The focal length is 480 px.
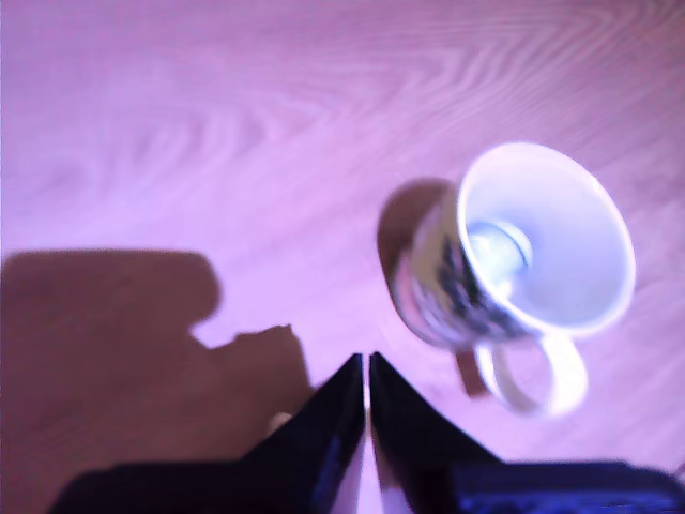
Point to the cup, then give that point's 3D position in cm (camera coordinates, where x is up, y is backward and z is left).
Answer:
(498, 250), at (0.6, -25.3, -8.0)

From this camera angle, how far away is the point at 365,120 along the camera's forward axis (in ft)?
0.923

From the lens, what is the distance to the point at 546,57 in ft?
1.164

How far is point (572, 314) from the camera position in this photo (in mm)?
204

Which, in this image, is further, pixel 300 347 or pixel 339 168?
pixel 339 168

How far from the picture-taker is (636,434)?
0.889ft

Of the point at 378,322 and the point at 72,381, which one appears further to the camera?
the point at 378,322

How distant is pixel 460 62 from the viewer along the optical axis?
0.324 metres

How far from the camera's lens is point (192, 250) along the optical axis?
0.223m

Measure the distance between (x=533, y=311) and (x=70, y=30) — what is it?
0.869 feet

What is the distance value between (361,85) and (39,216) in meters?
0.184

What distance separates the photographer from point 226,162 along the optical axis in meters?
0.243

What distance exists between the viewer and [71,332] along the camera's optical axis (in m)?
0.195

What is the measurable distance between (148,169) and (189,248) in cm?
4.3

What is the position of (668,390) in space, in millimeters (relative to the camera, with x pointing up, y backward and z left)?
(-77, -290, -193)

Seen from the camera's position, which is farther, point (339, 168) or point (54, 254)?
point (339, 168)

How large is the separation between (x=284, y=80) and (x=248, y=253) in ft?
0.347

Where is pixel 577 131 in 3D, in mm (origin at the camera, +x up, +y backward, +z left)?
(91, -340, -162)
